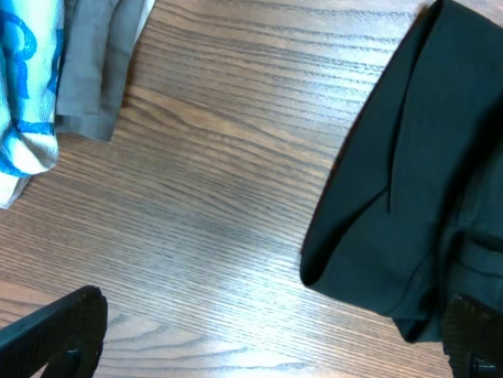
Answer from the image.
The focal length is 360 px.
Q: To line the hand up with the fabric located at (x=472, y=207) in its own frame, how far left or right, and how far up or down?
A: 5.0 in to the right, then 1.8 in down
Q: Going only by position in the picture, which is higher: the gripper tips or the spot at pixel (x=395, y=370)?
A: the gripper tips
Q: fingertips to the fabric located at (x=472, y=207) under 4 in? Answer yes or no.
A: no
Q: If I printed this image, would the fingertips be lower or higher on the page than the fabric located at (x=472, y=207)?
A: lower
